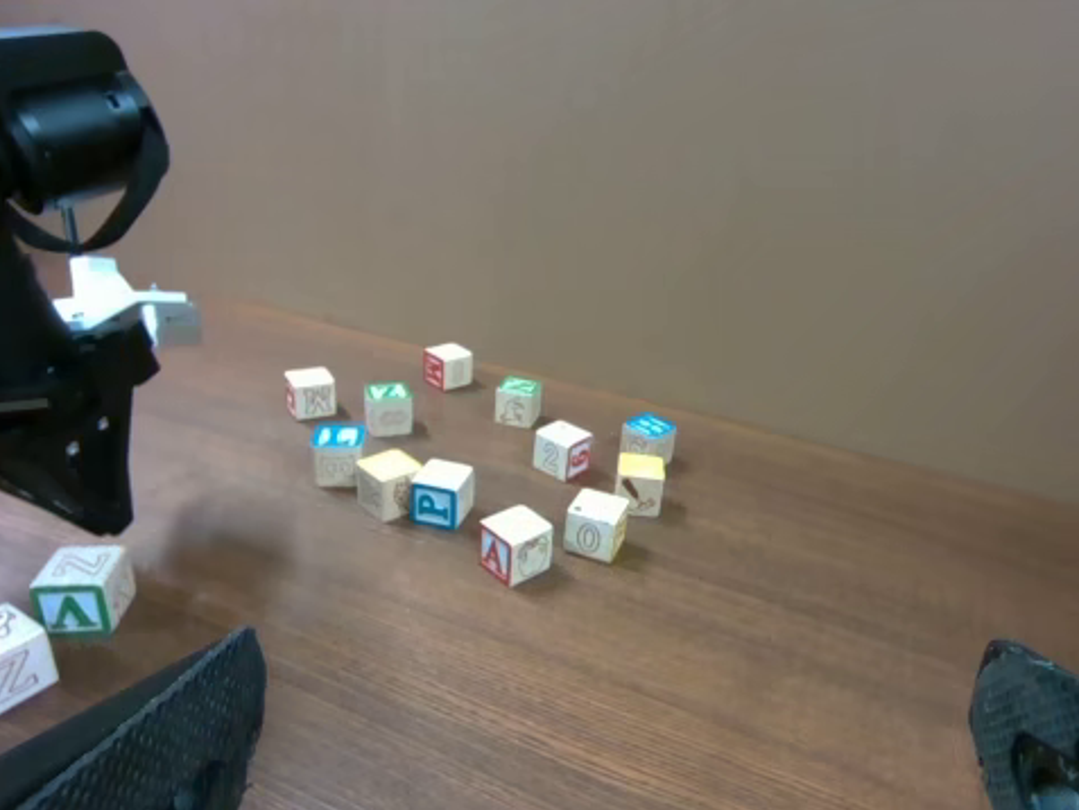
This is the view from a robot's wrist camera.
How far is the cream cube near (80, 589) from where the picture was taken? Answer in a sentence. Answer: From the lens, the cream cube near (80, 589) is about 0.325 m away.
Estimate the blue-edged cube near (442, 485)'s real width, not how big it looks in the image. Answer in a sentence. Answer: The real width of the blue-edged cube near (442, 485) is roughly 0.037 m.
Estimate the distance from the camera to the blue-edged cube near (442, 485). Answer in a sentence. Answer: The blue-edged cube near (442, 485) appears at a camera distance of 0.434 m.
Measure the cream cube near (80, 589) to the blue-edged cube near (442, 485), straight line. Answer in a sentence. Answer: From the cream cube near (80, 589) to the blue-edged cube near (442, 485) it is 0.178 m.
